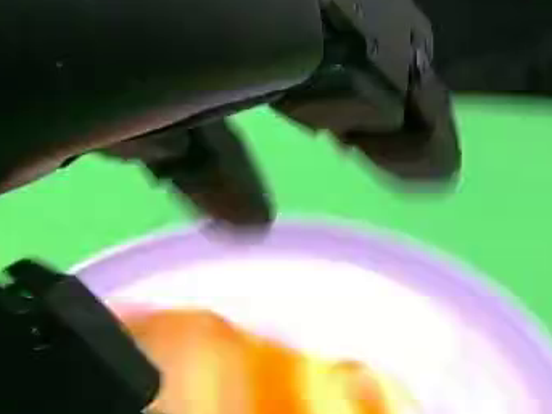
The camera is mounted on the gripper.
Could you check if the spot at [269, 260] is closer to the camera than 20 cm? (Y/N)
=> N
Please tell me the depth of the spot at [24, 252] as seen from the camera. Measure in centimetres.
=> Estimated at 30.5 cm.
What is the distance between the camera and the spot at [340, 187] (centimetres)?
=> Looks like 37.0 cm.
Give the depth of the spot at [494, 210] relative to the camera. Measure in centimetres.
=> Approximately 35.2 cm.
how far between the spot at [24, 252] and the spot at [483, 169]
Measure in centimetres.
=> My estimate is 26.7 cm.
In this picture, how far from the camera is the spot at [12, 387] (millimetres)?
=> It's roughly 90 mm from the lens.
